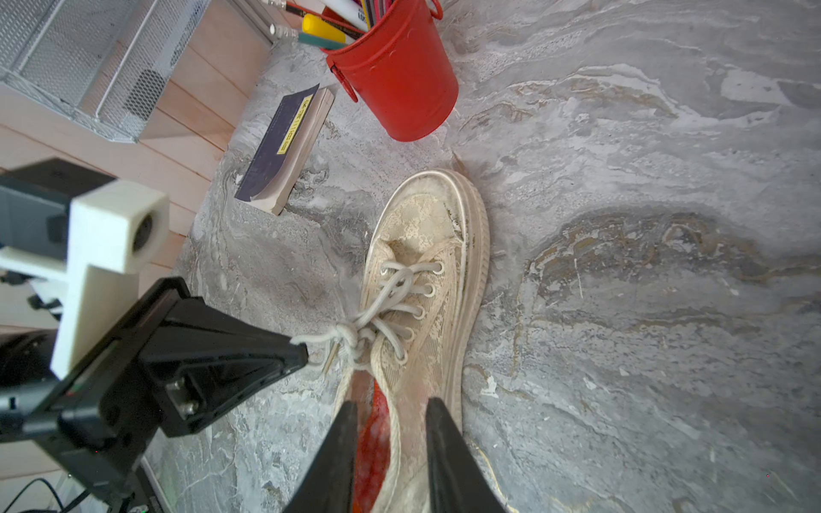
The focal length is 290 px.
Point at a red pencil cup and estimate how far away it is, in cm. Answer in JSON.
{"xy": [391, 66], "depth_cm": 24.5}
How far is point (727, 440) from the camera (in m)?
0.14
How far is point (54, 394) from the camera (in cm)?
12.5
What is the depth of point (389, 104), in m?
0.28
